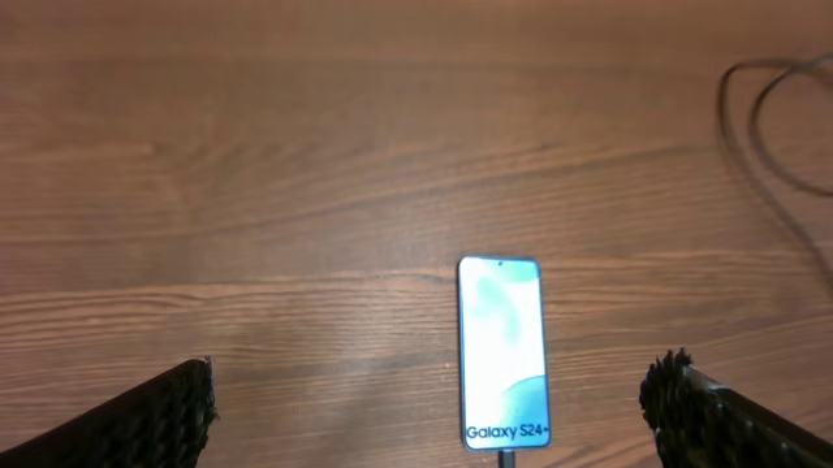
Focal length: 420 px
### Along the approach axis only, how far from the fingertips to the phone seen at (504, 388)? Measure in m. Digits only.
0.191

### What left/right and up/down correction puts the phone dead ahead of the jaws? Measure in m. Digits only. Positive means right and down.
(0.073, 0.199)

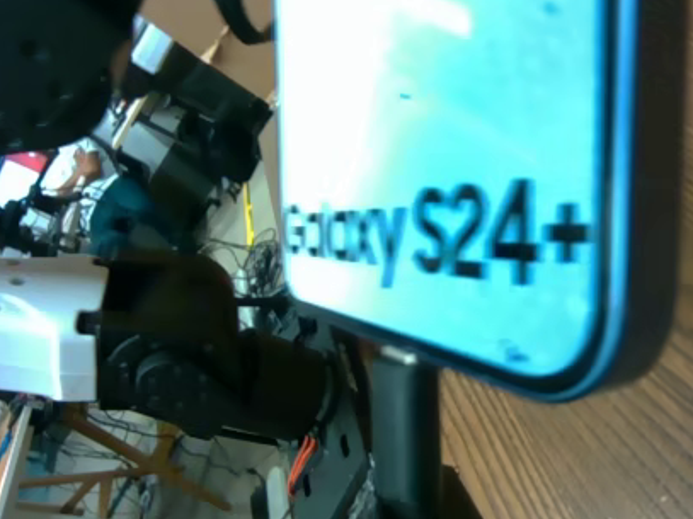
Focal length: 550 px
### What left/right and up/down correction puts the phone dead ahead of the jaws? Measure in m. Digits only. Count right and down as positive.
(0.006, -0.066)

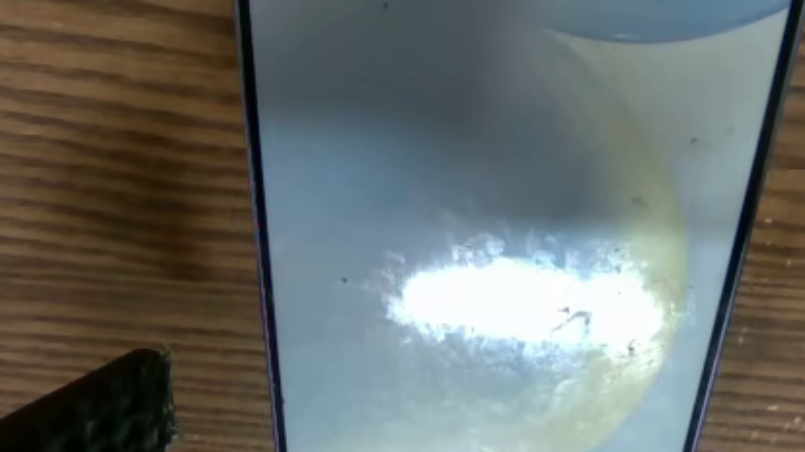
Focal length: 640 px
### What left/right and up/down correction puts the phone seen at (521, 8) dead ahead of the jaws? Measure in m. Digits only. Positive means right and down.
(0.007, -0.052)

